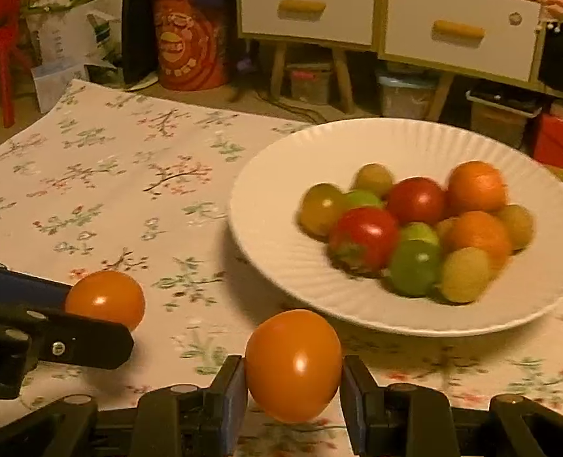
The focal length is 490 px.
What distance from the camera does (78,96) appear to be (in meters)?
0.506

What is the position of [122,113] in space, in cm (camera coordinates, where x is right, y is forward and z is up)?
(-16.5, 47.7, 12.0)

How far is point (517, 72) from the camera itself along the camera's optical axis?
100.1 cm

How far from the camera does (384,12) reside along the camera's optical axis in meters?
1.067

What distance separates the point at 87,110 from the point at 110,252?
255 mm

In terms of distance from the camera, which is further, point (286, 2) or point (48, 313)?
point (286, 2)

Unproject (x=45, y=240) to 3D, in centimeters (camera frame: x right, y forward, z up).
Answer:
(-16.6, 31.3, -0.7)

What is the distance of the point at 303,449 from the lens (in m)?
0.188

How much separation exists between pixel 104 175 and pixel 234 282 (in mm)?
171

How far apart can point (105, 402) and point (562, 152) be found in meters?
1.173

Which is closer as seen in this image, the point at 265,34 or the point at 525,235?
the point at 525,235

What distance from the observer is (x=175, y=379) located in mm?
223

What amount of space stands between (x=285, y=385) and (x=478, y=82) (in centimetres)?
116.9

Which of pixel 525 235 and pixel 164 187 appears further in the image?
pixel 164 187

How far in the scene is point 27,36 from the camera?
151.5 centimetres

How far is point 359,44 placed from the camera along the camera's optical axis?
1.147m

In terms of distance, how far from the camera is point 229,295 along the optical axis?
268 millimetres

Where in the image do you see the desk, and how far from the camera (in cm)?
(101, 176), 37.5 cm
